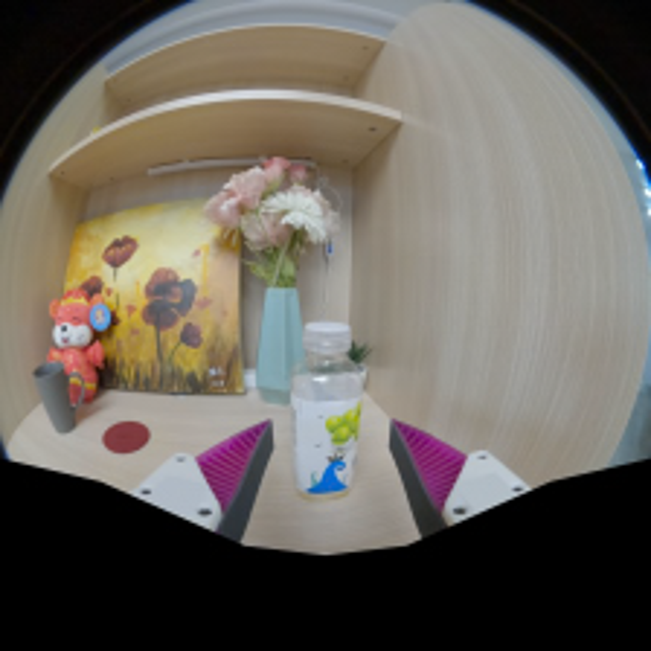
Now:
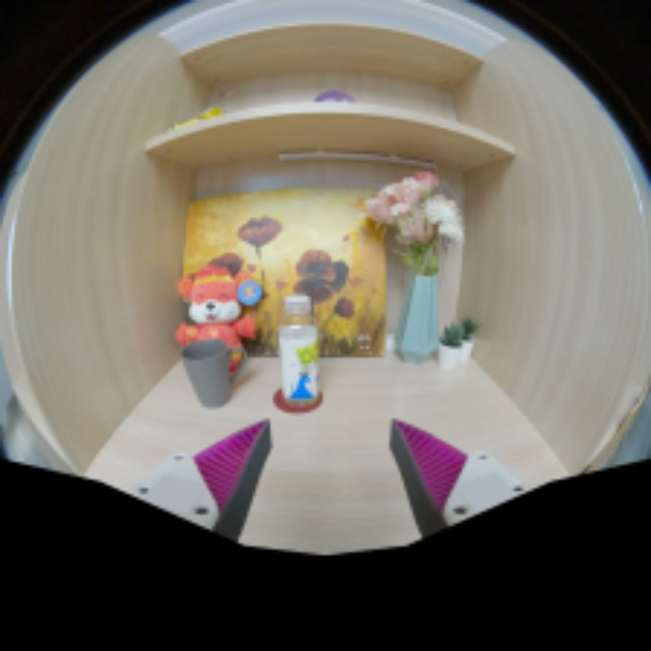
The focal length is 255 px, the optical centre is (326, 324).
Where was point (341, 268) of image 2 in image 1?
[187, 288]
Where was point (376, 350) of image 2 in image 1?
[231, 387]
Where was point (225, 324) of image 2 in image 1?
[78, 349]
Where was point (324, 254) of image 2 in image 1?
[172, 272]
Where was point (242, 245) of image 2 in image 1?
[104, 267]
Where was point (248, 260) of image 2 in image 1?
[107, 282]
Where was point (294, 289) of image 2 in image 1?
[142, 313]
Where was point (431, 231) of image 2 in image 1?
[282, 229]
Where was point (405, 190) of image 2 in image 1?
[242, 179]
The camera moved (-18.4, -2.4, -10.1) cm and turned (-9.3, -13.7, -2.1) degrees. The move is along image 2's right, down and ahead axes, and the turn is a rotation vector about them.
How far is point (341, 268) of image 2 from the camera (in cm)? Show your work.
Same point in image 1: (187, 288)
Lens distortion: too large to triangulate
Depth ≈ 56.5 cm
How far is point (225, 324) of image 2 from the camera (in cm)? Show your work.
Same point in image 1: (78, 349)
Lens distortion: too large to triangulate
Depth ≈ 50.7 cm
